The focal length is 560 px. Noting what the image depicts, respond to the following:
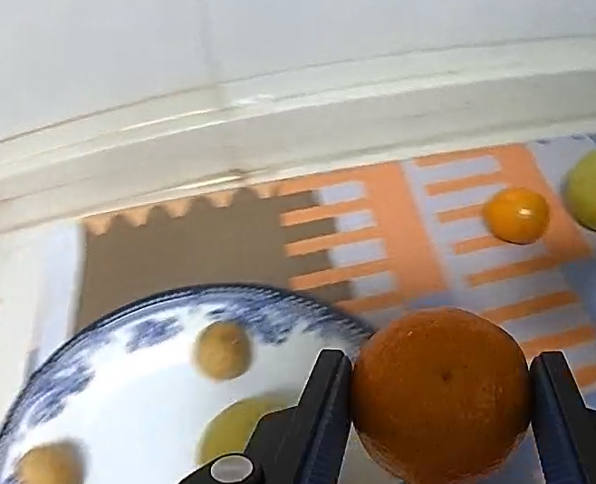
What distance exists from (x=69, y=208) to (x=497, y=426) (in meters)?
0.341

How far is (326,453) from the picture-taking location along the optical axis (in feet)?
0.308

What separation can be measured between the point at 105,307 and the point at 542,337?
0.235 metres

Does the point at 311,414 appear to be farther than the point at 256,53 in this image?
No

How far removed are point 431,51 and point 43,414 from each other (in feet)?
1.033

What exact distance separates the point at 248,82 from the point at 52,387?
0.215 m

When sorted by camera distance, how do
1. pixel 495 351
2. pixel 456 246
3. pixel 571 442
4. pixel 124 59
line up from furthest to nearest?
pixel 124 59
pixel 456 246
pixel 495 351
pixel 571 442

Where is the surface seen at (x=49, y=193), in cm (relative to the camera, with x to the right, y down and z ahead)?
(-17.7, -3.1, 36.3)

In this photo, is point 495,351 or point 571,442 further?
point 495,351

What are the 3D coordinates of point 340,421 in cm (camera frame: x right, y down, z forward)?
(0.7, 3.5, 10.6)

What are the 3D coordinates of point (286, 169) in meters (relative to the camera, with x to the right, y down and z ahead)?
(-0.008, -0.047, 0.366)

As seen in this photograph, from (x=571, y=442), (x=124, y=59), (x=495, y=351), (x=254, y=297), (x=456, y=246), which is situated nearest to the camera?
(x=571, y=442)

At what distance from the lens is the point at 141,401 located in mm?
254

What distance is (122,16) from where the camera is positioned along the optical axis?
303 millimetres

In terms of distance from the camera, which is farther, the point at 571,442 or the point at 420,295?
the point at 420,295

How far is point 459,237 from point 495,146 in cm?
8.7

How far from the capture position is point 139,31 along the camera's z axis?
0.311 meters

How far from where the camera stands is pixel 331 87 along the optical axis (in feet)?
1.154

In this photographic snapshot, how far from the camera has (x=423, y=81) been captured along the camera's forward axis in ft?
1.146

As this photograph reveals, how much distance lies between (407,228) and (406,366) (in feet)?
0.699

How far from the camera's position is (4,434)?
0.239m

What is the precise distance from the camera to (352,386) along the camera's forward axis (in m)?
0.114

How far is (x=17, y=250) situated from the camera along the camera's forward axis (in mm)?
356
